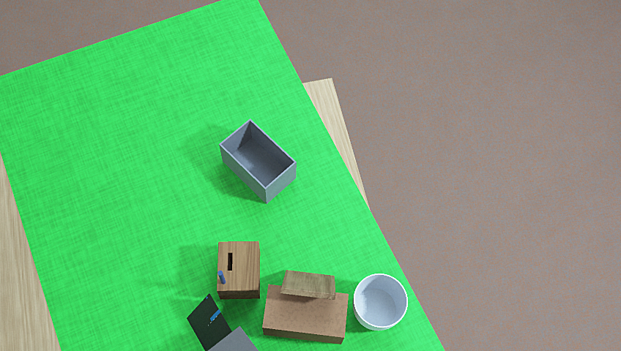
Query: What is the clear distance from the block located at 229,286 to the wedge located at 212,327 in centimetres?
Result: 0.9
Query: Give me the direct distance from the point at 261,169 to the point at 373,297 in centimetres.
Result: 23.5
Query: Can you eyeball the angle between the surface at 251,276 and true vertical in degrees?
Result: 90
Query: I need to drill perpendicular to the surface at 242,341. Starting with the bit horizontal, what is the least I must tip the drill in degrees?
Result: 90
